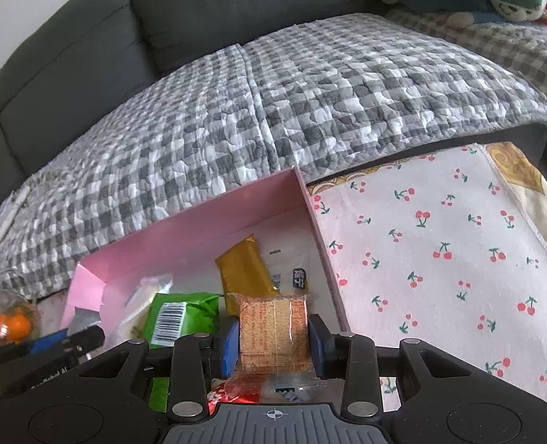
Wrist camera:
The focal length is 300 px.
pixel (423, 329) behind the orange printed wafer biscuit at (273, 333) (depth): 37 millimeters
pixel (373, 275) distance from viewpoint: 203 millimeters
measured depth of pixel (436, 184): 229 millimeters
